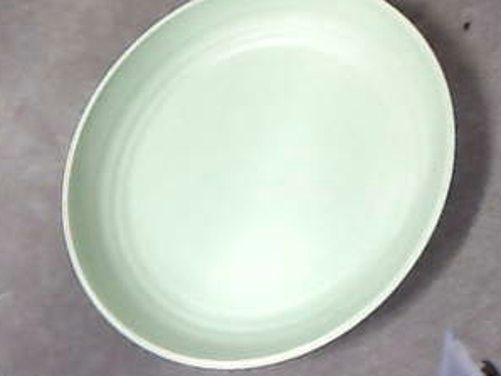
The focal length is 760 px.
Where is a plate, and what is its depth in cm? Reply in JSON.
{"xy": [258, 168], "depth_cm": 38.0}
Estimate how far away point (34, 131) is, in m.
0.459
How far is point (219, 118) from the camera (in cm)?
39.8
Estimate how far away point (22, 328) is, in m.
0.418
